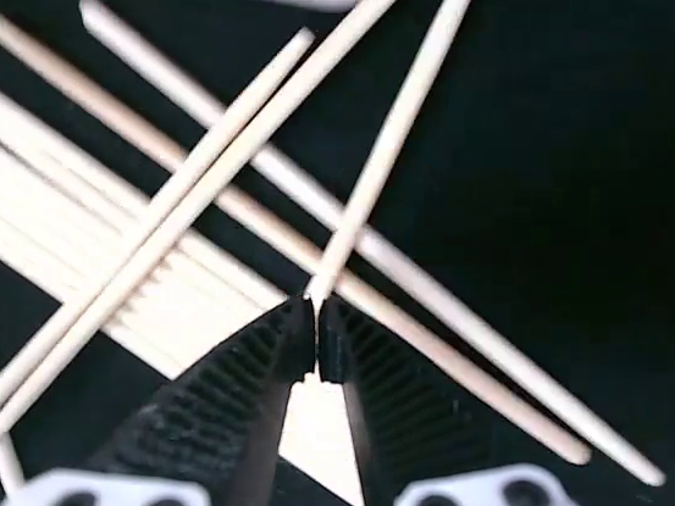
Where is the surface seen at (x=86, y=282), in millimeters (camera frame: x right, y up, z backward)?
(-72, -8, -160)

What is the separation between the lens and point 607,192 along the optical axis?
138 millimetres

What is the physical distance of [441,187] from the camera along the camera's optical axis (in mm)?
143

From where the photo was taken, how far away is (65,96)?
15.1 cm

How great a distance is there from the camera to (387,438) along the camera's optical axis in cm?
9.1

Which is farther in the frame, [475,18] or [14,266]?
[14,266]

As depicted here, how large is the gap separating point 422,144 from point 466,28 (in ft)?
0.097

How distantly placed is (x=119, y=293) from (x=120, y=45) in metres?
0.067

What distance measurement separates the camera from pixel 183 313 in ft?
0.517

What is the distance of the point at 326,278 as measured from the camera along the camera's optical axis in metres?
0.150

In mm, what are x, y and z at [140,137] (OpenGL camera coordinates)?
(-53, 31, -150)

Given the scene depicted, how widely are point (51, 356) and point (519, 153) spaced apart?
0.473 feet

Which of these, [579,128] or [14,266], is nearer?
[579,128]

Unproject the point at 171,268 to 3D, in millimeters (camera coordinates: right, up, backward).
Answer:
(-46, -4, -155)

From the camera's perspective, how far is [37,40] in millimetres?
149

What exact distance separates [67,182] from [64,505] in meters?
0.103

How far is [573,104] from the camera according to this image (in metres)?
0.134

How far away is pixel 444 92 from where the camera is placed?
137 mm

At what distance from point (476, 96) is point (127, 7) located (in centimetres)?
9.2

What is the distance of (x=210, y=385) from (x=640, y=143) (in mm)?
114
